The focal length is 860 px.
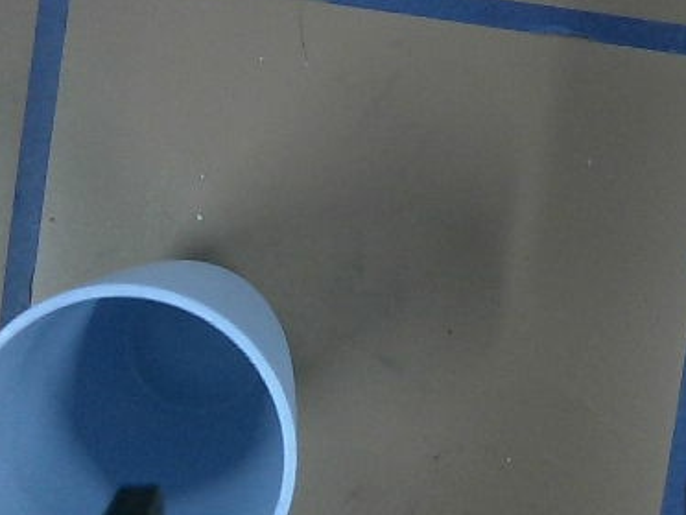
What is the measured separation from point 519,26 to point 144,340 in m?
0.17

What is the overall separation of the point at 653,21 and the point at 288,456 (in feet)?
0.62

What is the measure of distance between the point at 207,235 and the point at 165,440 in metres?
0.07

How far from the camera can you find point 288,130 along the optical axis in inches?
11.29

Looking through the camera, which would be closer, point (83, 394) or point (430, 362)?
point (83, 394)

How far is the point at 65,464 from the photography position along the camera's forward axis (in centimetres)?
24.1

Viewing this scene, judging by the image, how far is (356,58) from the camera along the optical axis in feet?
0.93

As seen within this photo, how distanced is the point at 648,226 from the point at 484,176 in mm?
59

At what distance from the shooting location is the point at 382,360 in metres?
0.30

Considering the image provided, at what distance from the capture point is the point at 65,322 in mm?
245

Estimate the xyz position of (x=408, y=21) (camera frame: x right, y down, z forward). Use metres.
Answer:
(0.022, -0.079, 0.281)

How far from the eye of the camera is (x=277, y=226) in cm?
29.2

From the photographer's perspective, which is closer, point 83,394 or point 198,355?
point 83,394

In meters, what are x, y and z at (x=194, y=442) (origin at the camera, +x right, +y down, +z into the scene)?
(-0.048, 0.059, 0.284)

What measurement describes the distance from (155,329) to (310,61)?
0.343 ft

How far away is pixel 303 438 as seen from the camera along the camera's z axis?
304 mm

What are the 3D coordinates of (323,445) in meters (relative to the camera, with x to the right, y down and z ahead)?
(-0.007, 0.065, 0.304)

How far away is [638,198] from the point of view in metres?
0.29

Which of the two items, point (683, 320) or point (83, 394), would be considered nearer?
point (83, 394)

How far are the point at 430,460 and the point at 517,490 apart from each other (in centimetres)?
3.2

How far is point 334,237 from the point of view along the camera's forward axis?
0.29 meters
